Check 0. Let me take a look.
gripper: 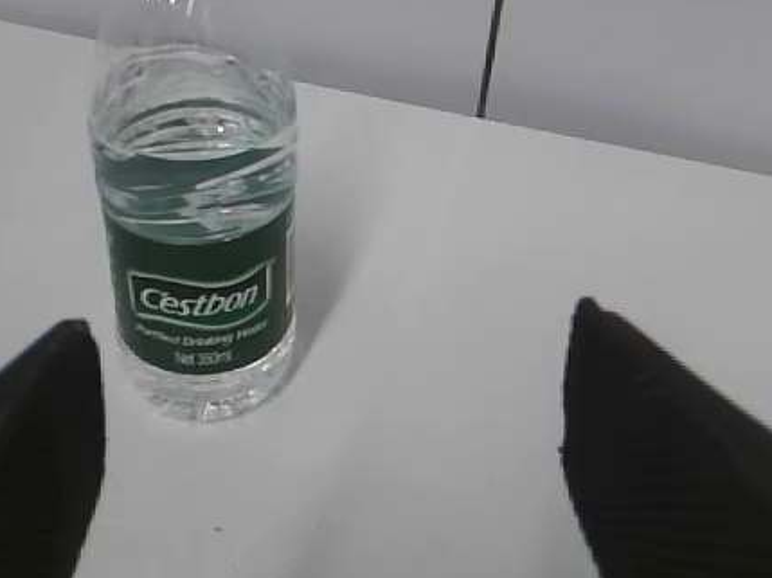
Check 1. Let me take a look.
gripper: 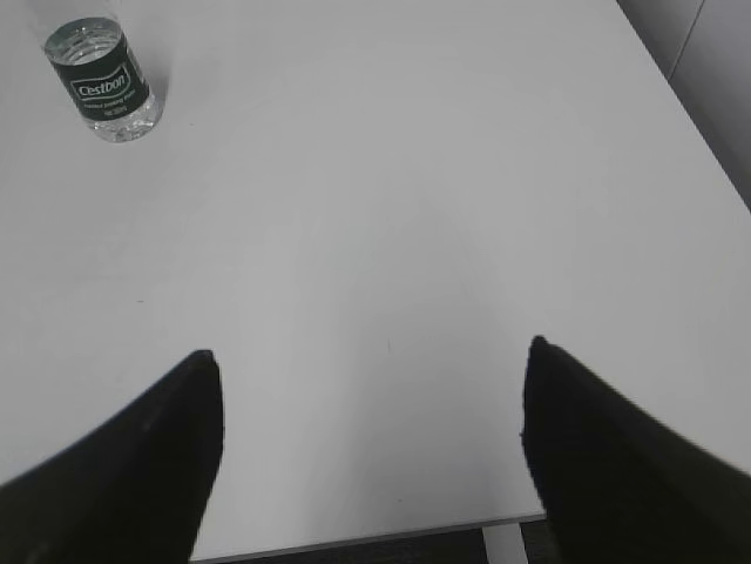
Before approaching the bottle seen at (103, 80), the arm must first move 7.8 inches to the left and 0.6 inches up.
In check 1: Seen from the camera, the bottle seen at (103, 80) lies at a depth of 17.5 inches.
